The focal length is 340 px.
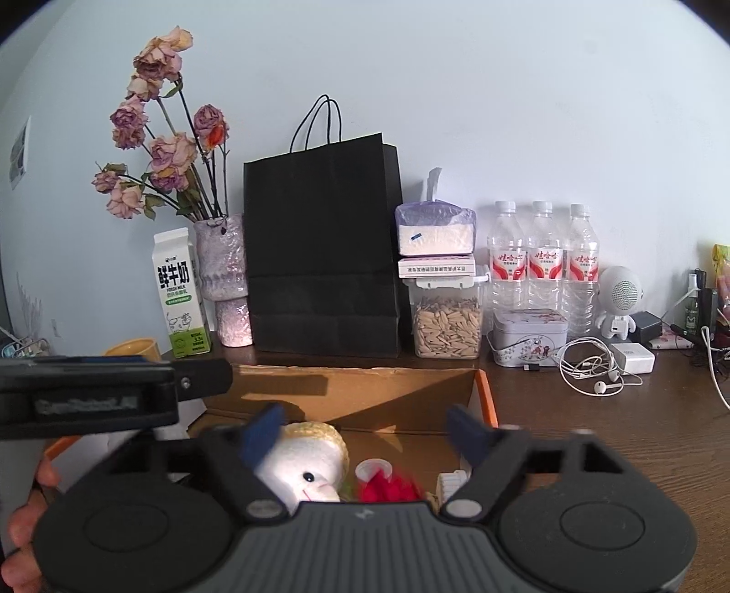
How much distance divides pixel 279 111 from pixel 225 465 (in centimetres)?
65.8

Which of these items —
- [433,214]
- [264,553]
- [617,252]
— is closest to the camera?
[264,553]

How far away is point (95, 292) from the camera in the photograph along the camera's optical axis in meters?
0.89

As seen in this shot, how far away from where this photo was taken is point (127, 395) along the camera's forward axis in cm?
8.9

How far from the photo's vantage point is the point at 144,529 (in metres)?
0.04

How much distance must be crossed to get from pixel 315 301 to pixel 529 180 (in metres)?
0.40

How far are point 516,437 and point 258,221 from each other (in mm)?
525

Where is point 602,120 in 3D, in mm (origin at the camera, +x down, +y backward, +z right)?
(-352, -384, 399)

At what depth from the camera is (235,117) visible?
0.56 meters

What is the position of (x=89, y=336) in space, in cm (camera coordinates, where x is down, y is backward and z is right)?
(2.6, -97.8, -105.4)

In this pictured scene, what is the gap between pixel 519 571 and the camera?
0.04 metres

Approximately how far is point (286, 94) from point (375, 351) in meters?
0.51

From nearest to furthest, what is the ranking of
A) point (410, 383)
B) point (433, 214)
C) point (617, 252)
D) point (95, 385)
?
point (95, 385) → point (410, 383) → point (433, 214) → point (617, 252)

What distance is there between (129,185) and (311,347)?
0.45 meters

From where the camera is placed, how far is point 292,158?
475 mm

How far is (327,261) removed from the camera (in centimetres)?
49.5

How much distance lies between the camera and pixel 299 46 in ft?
1.57

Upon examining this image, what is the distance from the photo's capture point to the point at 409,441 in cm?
30.5

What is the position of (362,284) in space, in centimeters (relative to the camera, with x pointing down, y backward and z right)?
(-6.5, -48.6, -0.4)

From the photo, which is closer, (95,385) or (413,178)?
(95,385)

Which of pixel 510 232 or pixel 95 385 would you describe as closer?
pixel 95 385

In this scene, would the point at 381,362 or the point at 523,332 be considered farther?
the point at 381,362

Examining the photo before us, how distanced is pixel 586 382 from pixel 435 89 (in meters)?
0.50
